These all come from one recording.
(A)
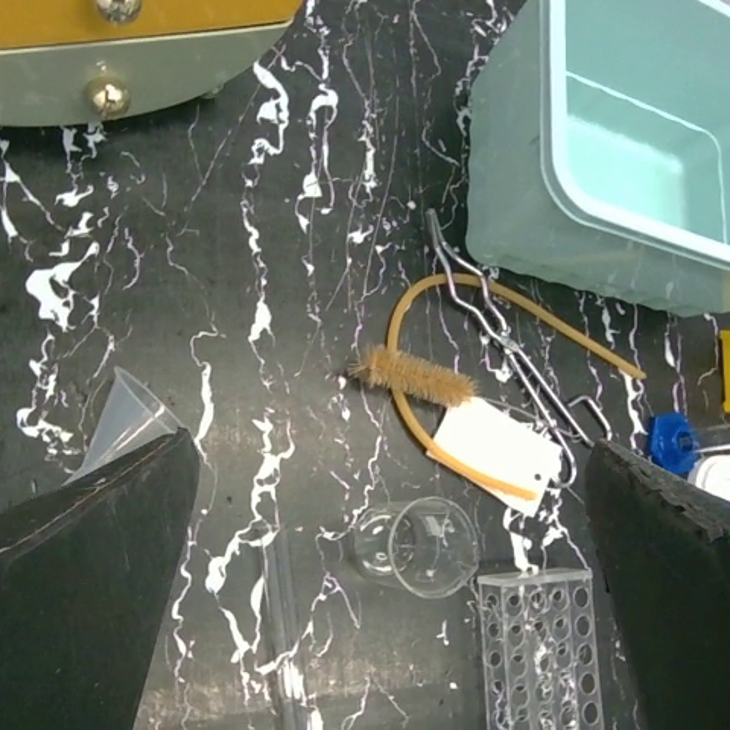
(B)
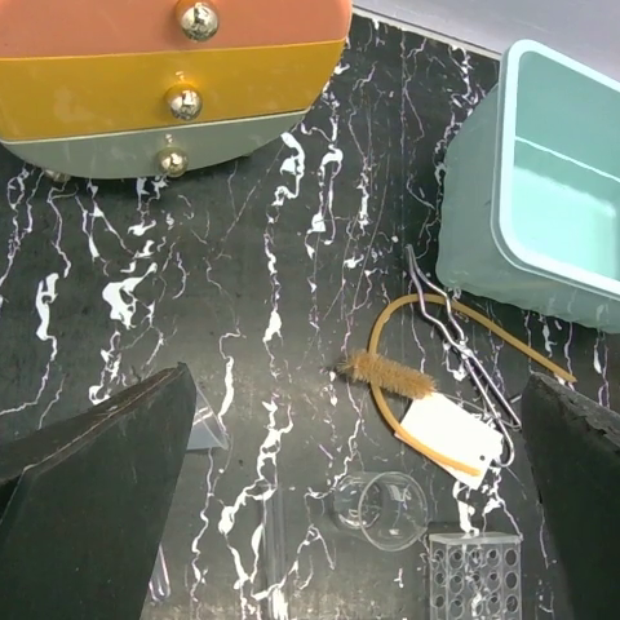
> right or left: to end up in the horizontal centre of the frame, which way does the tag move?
Left
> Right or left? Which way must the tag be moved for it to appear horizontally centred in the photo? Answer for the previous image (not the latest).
Left
